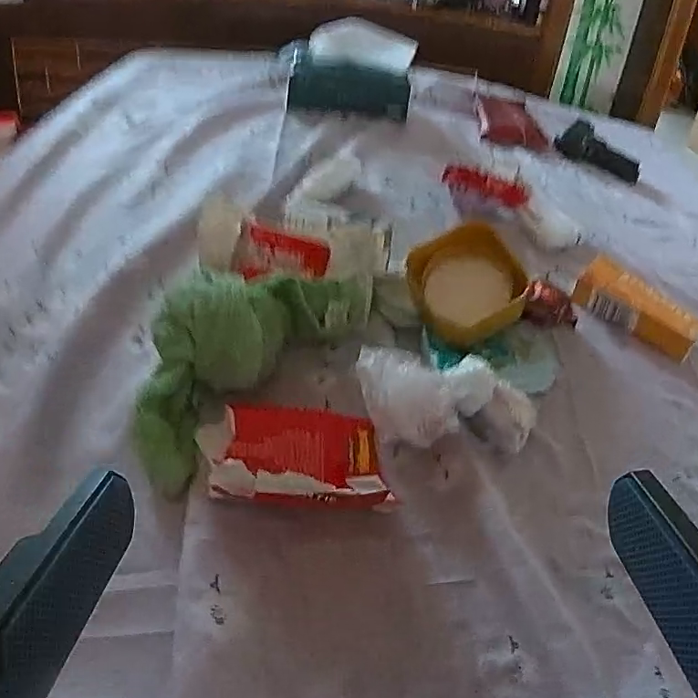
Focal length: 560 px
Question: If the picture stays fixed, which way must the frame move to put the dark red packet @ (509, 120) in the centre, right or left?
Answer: Right

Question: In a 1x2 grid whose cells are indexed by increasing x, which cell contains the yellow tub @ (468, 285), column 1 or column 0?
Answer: Column 1

